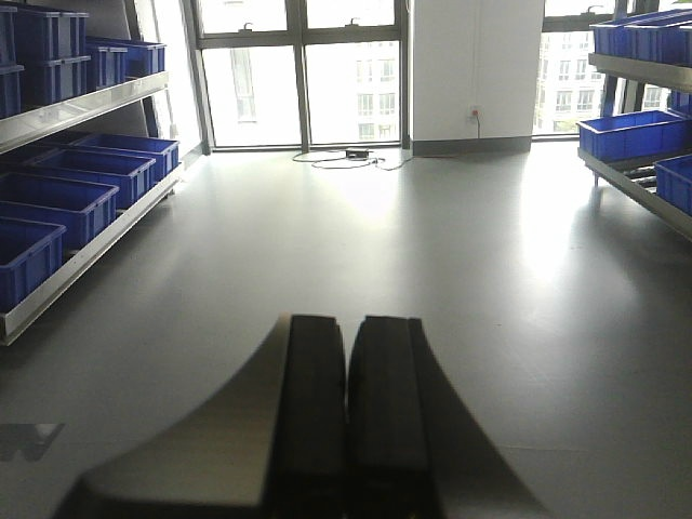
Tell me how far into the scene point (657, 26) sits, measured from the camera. The camera is 2.29 m from point (657, 26).
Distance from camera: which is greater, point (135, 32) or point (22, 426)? Point (135, 32) is further.
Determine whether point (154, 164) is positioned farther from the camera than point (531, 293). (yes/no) Yes
